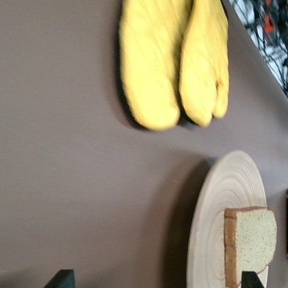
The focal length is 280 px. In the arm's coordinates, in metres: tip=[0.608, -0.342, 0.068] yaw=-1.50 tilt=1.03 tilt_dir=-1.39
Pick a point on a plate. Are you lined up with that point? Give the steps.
Plate: pixel (215, 232)
Spot straight below the gripper: (75, 257)
Error right in the picture ≈ 0.196 m
Error up in the picture ≈ -0.018 m, after correcting for the viewing angle (in raw pixels, the point is above the landing spot)
Picture right, in the arm's axes = (cos(yaw), sin(yaw)) = (cos(-1.50), sin(-1.50)) = (0.071, -0.997)
Picture up, in the arm's axes = (-sin(yaw), cos(yaw)) = (0.997, 0.071)
Move = error right · picture right + error up · picture up = 0.196 · (0.071, -0.997) + (-0.018) · (0.997, 0.071) = (-0.004, -0.197) m
Goal = tip + move = (0.608, -0.342) + (-0.004, -0.197) = (0.604, -0.539) m
Length of the move = √((-0.004)² + (-0.197)²) = 0.197 m
Lined up (within 0.02 m)? 0.197 ≥ 0.02, so no
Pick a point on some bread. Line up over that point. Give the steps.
Bread: pixel (254, 243)
Spot straight below the gripper: (75, 257)
Error right in the picture ≈ 0.271 m
Error up in the picture ≈ -0.046 m, after correcting for the viewing angle (in raw pixels, the point is above the landing spot)
Picture right, in the arm's axes = (cos(yaw), sin(yaw)) = (cos(-1.50), sin(-1.50)) = (0.071, -0.997)
Picture up, in the arm's axes = (-sin(yaw), cos(yaw)) = (0.997, 0.071)
Move = error right · picture right + error up · picture up = 0.271 · (0.071, -0.997) + (-0.046) · (0.997, 0.071) = (-0.027, -0.273) m
Goal = tip + move = (0.608, -0.342) + (-0.027, -0.273) = (0.581, -0.615) m
Length of the move = √((-0.027)² + (-0.273)²) = 0.274 m
Lined up before moving (within 0.02 m)? 0.274 ≥ 0.02, so no
